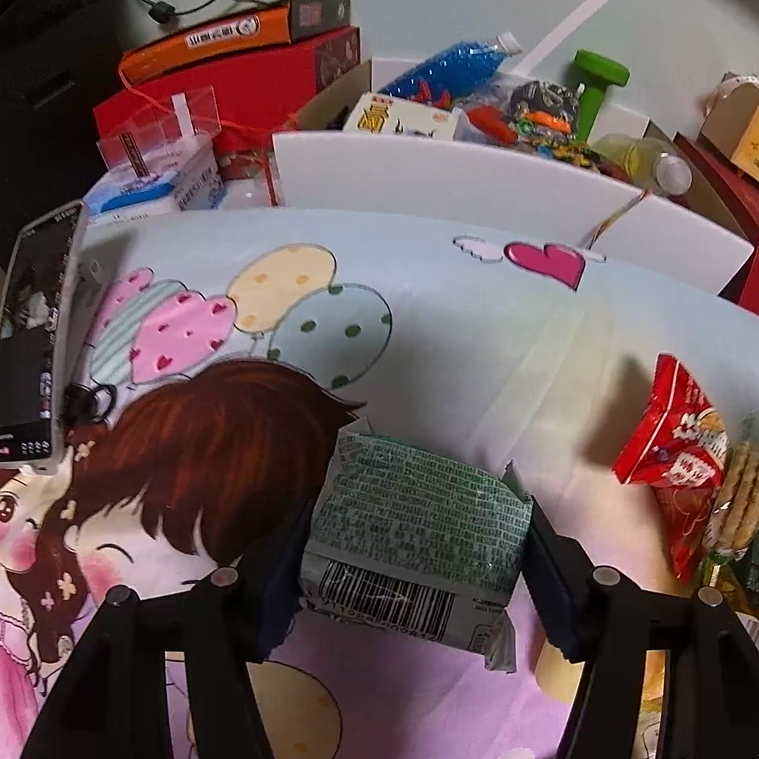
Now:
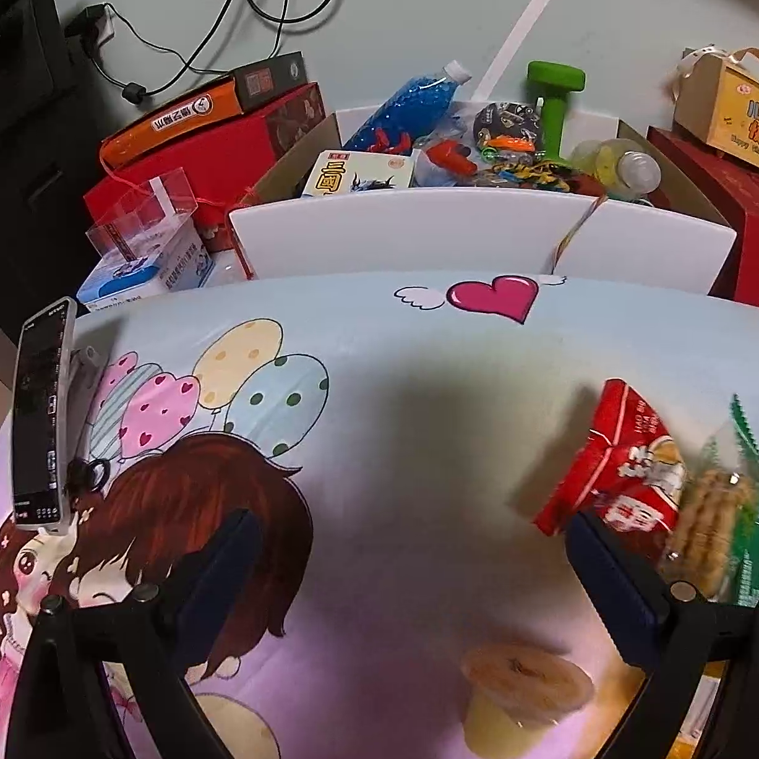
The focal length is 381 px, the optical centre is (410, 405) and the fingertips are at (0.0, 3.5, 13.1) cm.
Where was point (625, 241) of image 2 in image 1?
[659, 234]
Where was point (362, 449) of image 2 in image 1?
[431, 390]
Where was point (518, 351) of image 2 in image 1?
[575, 315]
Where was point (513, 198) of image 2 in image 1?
[559, 172]
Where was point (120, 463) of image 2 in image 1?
[131, 389]
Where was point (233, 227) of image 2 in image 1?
[272, 151]
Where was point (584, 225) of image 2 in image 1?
[628, 212]
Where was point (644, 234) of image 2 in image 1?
[677, 232]
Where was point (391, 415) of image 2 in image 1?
[459, 359]
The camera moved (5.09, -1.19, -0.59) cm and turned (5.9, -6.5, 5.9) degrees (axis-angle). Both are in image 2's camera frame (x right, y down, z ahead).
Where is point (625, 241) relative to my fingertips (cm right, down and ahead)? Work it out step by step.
In image 1: (659, 234)
Lens distortion: too large to triangulate
Estimated depth ≈ 22.9 cm
Right of the camera ≈ 15.8 cm
Down from the camera ≈ -12.1 cm
Offset = (right, down, depth) - fingertips = (15.8, -12.1, 22.9) - (0.0, 3.5, 13.1) = (15.8, -15.6, 9.8) cm
Is that point where the fingertips would close? no
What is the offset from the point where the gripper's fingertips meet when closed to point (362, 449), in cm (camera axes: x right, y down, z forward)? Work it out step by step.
In image 1: (431, 390)
Lens distortion: small
With the camera's turn undone = (431, 390) rotated by (-5.9, 6.5, -5.9) degrees = (475, 425)
Disparity in x = 475 - 362 = 113 px
Pixels from centre = 475 - 410 = 65 px
Depth = (focal length * move right - pixels from centre * move ahead) / disparity = (381 * 5.09 - 65 * (-0.59)) / 113 = (1939.29 - (-38.35)) / 113 = 1977.64 / 113 = 17.5 cm
Right of the camera = (x - centre x) * depth / focal length = (362 - 410) * 17.5 / 381 = -2.2 cm
Down from the camera = (y - centre y) * depth / focal length = (449 - 405) * 17.5 / 381 = 2.0 cm
Offset = (right, down, depth) - fingertips = (-2.2, 2.0, 17.5) - (0.0, 3.5, 13.1) = (-2.2, -1.5, 4.4) cm
Is that point where the fingertips would close? no
